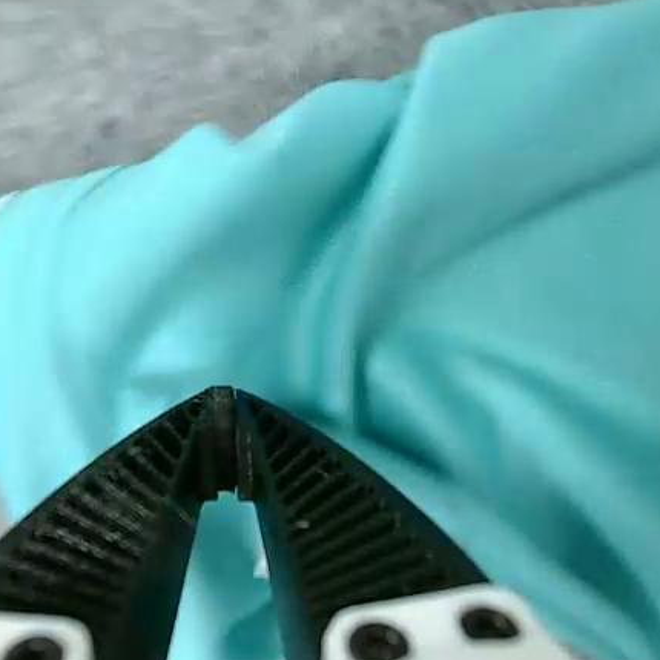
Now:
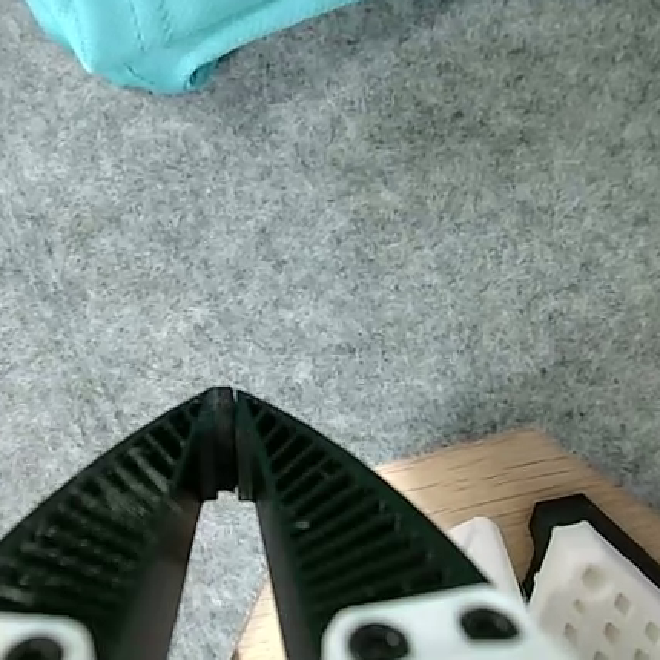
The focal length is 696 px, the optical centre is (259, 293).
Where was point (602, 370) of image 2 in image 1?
out of view
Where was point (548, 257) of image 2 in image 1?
out of view
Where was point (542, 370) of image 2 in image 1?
out of view
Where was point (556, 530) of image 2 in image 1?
out of view
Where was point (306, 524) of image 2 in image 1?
on the gripper
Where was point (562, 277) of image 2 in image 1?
out of view
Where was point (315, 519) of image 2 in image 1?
on the gripper
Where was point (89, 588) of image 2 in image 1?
on the gripper
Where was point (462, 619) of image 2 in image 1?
on the gripper
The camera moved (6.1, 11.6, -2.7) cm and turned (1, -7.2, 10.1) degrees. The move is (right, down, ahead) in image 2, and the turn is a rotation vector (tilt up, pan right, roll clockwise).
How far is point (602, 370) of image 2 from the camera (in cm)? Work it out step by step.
In image 1: out of view, so can't triangulate
Depth by eye ≈ 18.1 cm
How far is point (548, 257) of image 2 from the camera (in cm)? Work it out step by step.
In image 1: out of view, so can't triangulate
Depth by eye ≈ 17.7 cm
